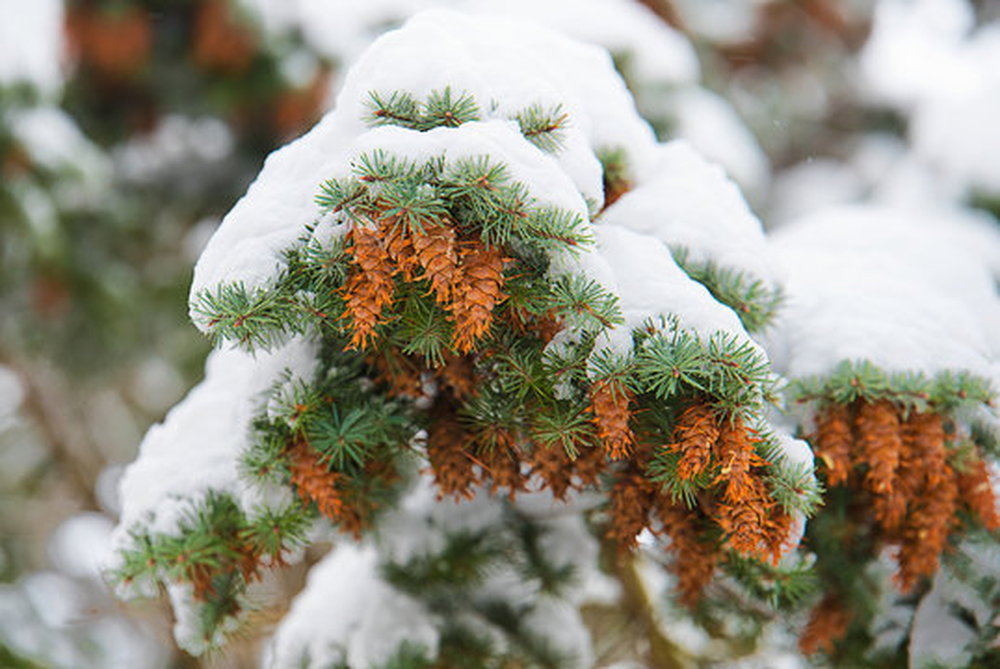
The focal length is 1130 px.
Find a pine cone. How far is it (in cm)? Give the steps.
Position in the image: (928, 530)
Endpoints: (904, 591), (950, 467)
Size in the image = sqrt((950 - 904)^2 + (591 - 467)^2) = 132 px
Physical size: about 6.0 cm
Depth = focal length * physical size / size in the image = 1130 * 6.0 / 132 = 51.4 cm
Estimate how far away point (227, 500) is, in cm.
51.5
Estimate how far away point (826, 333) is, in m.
0.524
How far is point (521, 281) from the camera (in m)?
0.432
